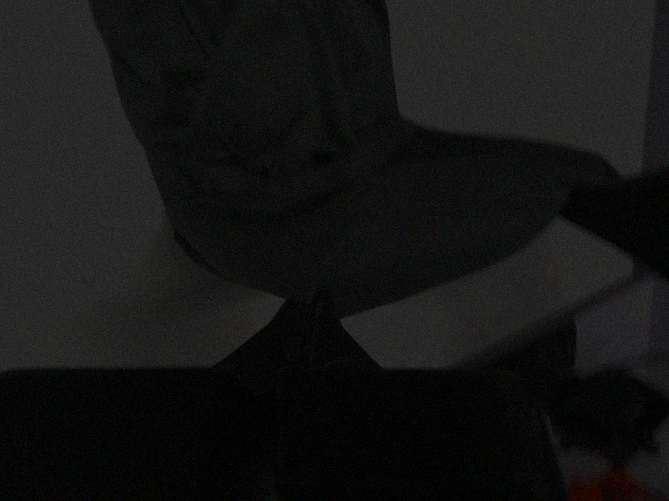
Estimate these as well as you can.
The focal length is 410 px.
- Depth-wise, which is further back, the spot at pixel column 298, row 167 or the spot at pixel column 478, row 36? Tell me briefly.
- Probably the spot at pixel column 478, row 36.
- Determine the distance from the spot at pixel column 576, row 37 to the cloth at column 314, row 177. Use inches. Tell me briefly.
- Roughly 13.6 inches.
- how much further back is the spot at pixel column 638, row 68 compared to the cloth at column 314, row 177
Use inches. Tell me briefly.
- Around 7.1 inches deeper.
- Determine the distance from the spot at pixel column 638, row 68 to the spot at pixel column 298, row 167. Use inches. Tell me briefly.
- approx 18.1 inches
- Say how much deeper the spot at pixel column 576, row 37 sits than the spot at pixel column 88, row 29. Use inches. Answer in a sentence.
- It's 7.3 inches deeper.
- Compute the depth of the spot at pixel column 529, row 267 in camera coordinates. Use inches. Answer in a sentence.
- It's 18.7 inches away.
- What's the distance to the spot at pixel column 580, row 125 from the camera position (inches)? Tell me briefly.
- Around 18.1 inches.
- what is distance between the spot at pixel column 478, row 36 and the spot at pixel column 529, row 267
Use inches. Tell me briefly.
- Approximately 10.2 inches.
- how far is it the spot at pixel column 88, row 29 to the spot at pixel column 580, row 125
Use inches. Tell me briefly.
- 19.0 inches
